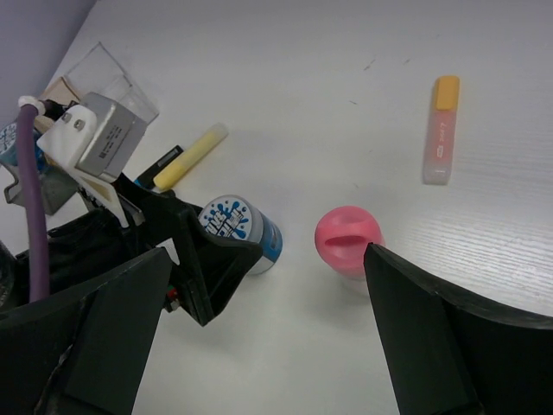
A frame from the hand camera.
(1) Please compare the yellow highlighter and the pink-topped stick and say which is nearer to the camera.
Solution: The pink-topped stick
(2) Hey, how wide's the orange-pink tube?
Solution: Approximately 25 millimeters
(3) How far is the yellow highlighter at (192, 156) to the pink-topped stick at (347, 237)?
Solution: Approximately 294 millimeters
